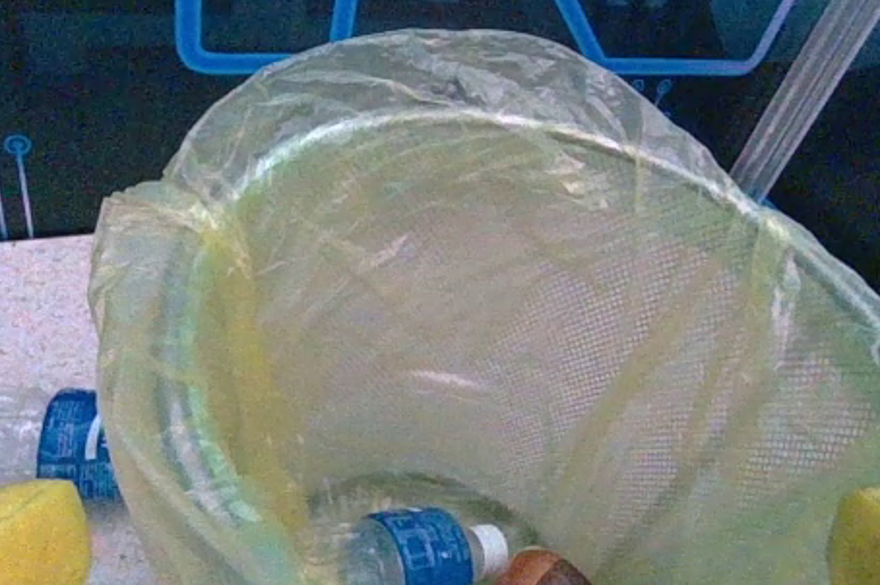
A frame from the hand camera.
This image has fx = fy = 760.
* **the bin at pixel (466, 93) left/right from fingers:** right: 0.3 cm
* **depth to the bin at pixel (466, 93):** 32.0 cm
